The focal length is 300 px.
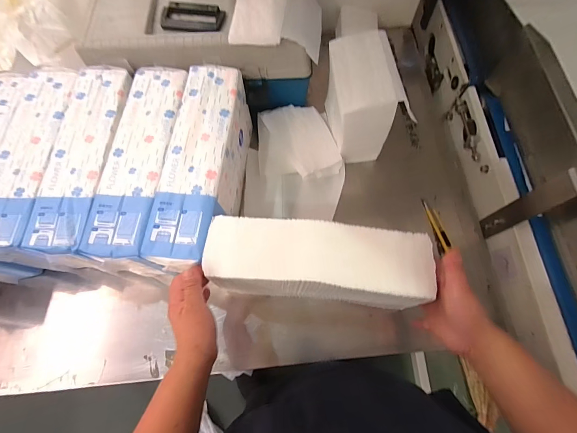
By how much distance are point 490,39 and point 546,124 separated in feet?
0.735

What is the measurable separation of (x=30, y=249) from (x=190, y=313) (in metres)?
0.263

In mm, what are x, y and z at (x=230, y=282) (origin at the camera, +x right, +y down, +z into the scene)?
(-77, 88, 398)

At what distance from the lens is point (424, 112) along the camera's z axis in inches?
24.72

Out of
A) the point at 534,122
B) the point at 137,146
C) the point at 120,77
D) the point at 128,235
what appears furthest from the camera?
the point at 534,122

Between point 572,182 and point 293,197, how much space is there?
42.1 centimetres

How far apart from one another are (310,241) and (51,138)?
435 mm

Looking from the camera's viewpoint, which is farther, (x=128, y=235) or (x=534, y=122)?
(x=534, y=122)

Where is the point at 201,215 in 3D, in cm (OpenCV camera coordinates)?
(-12.1, -0.1, 41.7)

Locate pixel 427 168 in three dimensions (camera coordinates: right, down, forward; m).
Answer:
(0.277, -0.095, 0.596)

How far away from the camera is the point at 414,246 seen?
39.6cm

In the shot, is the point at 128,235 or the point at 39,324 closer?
the point at 128,235

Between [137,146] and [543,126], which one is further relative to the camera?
[543,126]

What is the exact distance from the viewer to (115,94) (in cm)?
49.7

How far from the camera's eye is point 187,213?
42.1cm

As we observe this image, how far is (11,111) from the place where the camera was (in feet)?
1.619

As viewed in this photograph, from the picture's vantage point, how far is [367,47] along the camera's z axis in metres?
0.498

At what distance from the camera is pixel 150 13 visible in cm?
53.5

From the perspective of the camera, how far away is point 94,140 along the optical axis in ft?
1.538

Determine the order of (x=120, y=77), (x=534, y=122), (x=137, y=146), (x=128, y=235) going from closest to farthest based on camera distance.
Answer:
(x=128, y=235), (x=137, y=146), (x=120, y=77), (x=534, y=122)

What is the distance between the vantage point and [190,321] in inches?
13.70

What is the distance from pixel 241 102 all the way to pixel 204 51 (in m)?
0.102

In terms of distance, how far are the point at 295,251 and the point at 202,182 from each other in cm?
16.7
